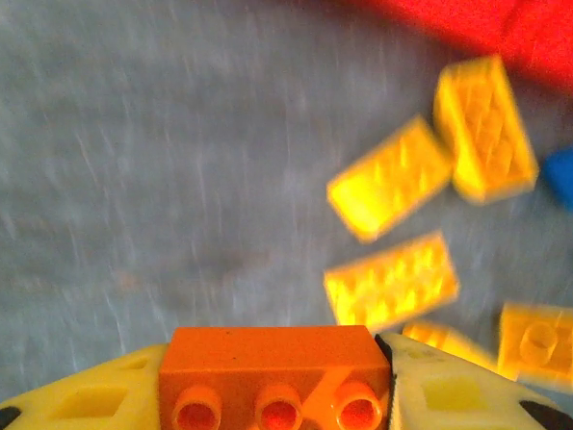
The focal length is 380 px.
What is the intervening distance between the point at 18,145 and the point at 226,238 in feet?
0.354

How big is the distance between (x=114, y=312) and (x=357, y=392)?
13.9 cm

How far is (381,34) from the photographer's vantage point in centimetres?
21.5

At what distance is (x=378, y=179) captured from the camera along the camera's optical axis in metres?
0.183

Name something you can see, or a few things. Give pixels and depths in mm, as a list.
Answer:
- orange brick (274, 373): 72 mm

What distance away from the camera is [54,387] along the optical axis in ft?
0.220

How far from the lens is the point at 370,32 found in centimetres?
21.4

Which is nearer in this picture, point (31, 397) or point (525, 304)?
point (31, 397)

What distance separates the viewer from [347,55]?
0.210 metres

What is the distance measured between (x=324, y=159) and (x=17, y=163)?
0.149 m

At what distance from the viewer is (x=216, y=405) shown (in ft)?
0.227

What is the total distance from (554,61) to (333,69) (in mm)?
109

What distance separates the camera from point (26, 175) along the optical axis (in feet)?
0.571

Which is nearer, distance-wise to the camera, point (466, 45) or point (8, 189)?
point (8, 189)

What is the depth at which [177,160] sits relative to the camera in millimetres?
187

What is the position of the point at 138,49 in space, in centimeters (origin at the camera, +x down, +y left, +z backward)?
(-8.4, 7.6, -19.0)

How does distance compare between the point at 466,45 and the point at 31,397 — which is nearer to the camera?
the point at 31,397

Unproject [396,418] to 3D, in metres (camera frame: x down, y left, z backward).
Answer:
(0.039, -0.021, -0.072)
